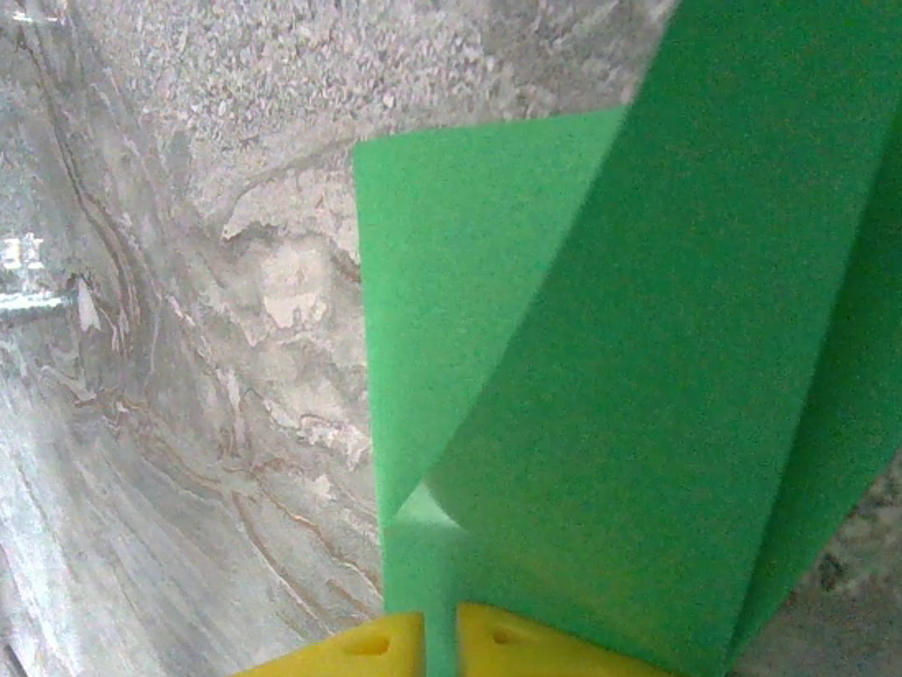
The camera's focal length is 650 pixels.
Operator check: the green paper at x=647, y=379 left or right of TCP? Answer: Right.
